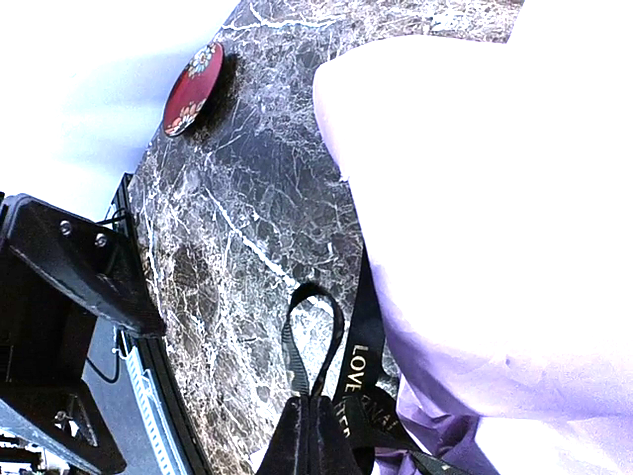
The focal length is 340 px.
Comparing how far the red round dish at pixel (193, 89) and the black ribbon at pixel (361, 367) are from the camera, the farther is the red round dish.
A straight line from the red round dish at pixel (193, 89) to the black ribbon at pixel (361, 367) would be 45.6cm long.
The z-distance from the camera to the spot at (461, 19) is 20.7cm.
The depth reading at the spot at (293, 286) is 26.7cm.
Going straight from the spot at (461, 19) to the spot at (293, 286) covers 25.3cm.
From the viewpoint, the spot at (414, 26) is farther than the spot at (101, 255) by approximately 9.7cm.
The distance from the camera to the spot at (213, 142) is 39.8cm.
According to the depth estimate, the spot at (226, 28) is 46.5cm from the camera.
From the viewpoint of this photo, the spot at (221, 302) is 32.6cm away.
